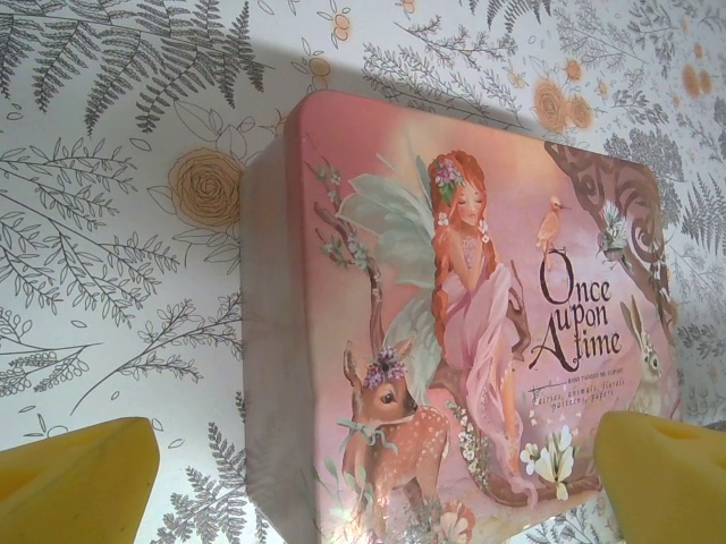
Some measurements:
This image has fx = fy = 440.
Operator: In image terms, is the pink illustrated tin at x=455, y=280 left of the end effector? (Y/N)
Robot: N
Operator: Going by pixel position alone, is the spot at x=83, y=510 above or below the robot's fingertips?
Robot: below
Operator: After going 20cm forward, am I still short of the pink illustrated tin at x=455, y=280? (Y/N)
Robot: N
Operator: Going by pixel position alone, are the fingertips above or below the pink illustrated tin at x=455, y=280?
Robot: below
